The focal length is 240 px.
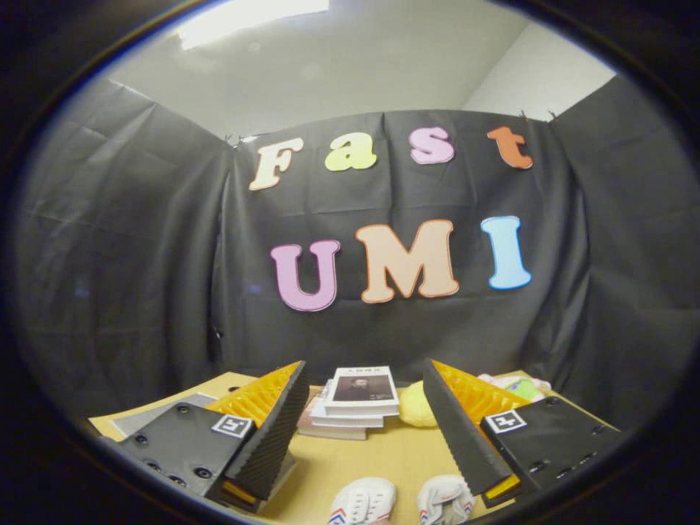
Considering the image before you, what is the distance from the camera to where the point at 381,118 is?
995 mm

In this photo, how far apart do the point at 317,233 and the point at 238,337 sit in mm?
660

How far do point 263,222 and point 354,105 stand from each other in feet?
4.67

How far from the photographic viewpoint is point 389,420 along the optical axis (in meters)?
0.48

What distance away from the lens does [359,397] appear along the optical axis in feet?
1.52

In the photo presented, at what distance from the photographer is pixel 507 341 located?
714 millimetres

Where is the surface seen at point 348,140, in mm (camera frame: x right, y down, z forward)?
(-21, -676, 1017)

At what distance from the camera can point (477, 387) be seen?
0.305 ft

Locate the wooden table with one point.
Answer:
(371,456)

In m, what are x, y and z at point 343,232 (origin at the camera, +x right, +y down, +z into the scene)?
(-0.026, -0.139, 0.955)

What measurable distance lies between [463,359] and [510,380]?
0.34 m

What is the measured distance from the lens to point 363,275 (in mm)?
911

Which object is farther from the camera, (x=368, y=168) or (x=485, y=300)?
(x=368, y=168)

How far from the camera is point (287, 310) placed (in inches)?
38.24

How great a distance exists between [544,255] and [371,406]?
0.88m

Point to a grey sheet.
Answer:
(149,416)

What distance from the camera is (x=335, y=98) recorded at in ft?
4.98

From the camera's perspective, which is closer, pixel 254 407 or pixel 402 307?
pixel 254 407
